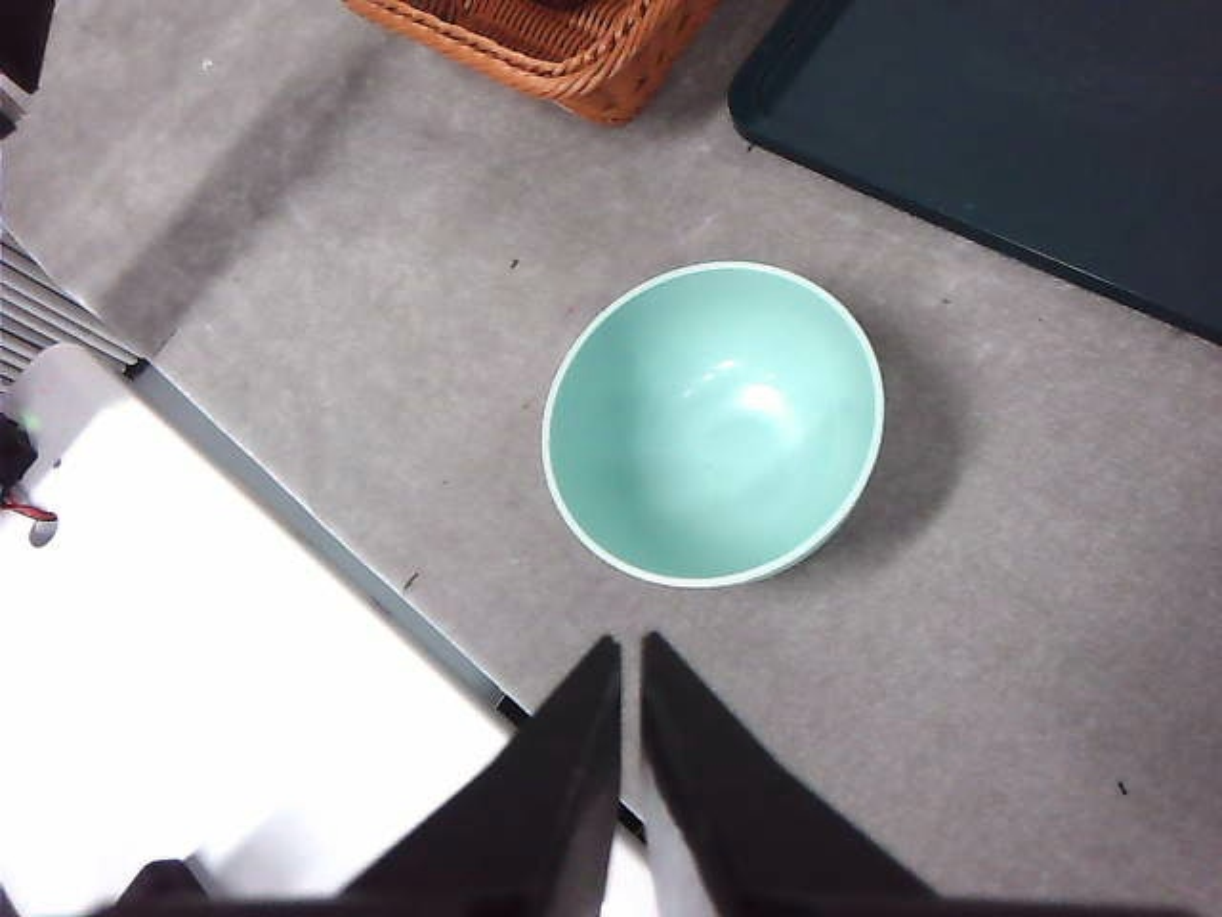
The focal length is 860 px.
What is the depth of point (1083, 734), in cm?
27.4
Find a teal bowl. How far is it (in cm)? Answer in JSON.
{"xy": [715, 411], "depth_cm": 34.4}
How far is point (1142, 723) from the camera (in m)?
0.270
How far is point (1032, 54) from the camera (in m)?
0.357
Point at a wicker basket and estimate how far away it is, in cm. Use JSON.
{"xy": [600, 56], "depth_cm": 36.0}
